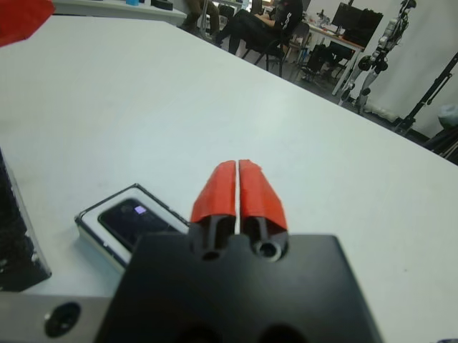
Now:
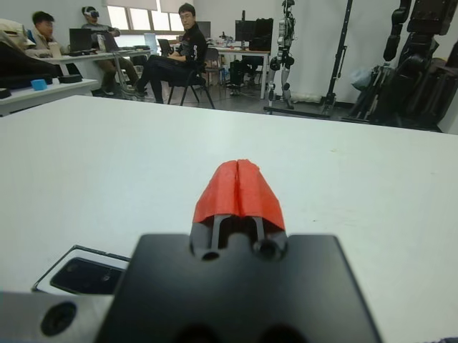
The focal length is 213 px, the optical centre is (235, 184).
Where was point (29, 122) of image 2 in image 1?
[113, 31]
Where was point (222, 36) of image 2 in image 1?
[320, 14]
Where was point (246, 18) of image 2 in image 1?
[353, 4]
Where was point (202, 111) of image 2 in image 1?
[286, 84]
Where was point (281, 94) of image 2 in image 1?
[356, 98]
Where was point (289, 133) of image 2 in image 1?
[380, 146]
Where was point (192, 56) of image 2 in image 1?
[282, 24]
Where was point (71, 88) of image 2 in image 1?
[159, 14]
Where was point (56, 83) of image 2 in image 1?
[147, 3]
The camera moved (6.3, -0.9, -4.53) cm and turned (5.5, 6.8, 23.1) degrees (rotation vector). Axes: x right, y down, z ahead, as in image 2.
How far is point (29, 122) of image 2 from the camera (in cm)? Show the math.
In image 1: (113, 31)
Lens distortion: too large to triangulate
Depth by eye ≈ 56.6 cm
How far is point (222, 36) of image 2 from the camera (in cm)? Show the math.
In image 1: (320, 14)
Lens distortion: small
Corrected for the turn = (320, 14) rotated by (-5.5, -6.8, -23.1) degrees = (226, 35)
Parallax in x = 226 − 222 = 4 px, too small to triangulate
Depth by eye ≈ 378.1 cm
